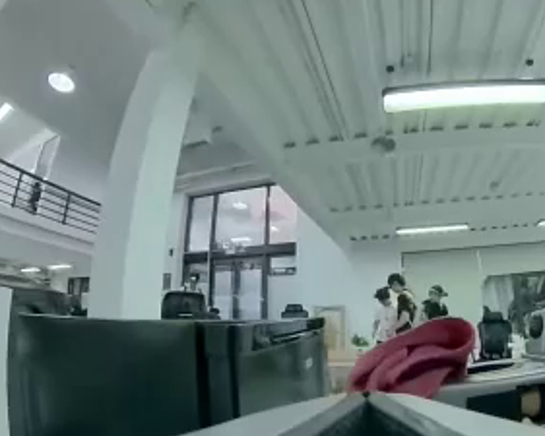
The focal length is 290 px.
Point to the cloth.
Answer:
(412, 357)

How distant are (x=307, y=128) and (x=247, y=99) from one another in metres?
0.716

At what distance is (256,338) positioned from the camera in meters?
0.292

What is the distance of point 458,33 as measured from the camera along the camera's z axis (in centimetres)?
149.8

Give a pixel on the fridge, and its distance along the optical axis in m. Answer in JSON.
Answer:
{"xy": [152, 390], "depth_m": 0.261}

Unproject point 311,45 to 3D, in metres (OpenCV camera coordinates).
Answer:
(0.206, -1.169, 1.859)

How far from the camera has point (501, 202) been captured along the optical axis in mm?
3670

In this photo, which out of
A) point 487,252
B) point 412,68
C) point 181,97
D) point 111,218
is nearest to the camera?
point 111,218

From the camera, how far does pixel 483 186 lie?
3.397 metres

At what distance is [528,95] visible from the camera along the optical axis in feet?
4.654

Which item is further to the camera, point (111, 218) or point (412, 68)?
point (412, 68)

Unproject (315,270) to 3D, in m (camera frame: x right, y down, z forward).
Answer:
(0.884, 1.117, 6.157)

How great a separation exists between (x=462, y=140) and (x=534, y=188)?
221.5 cm

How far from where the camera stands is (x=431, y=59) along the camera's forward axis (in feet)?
5.727

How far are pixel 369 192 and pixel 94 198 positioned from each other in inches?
249.15

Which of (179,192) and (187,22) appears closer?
(187,22)

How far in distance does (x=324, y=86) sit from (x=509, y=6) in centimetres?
140.8

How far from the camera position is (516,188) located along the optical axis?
3277mm

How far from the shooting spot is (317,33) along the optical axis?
1.762 m
